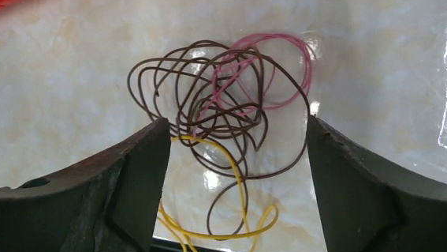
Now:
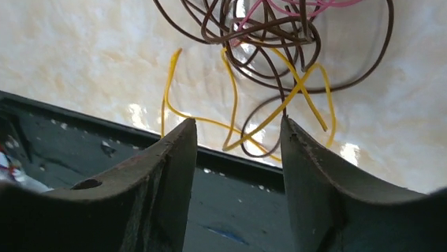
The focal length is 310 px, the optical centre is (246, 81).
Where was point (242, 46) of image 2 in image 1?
[203, 144]
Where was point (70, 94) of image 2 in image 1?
hidden
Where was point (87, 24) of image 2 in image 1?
[71, 129]
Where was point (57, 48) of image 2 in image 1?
[37, 151]
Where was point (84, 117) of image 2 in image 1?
hidden
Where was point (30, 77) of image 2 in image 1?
out of view
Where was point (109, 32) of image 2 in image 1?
[91, 135]
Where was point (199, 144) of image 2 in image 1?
[163, 237]
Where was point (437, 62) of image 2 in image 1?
hidden
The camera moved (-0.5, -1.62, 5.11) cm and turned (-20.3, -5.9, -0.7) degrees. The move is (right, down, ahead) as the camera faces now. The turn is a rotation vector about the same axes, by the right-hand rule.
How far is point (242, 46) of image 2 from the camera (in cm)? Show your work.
In image 1: (203, 144)
Lens distortion: small
Without the rotation = (203, 144) rotated by (20.3, 5.9, 0.7) degrees = (236, 32)
Disparity in y = 32 - 46 = -14 px
Pixels from centre = 32 - 81 = -49 px
Depth = (focal length * move down - pixels from centre * move ahead) / disparity = (310 * (-1.62) - (-49) * 5.11) / (-14) = (-502.2 - (-250.39)) / (-14) = -251.81 / (-14) = 18.0 cm
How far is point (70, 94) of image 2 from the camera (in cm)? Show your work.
In image 1: hidden, so can't triangulate
Depth ~ 29.3 cm
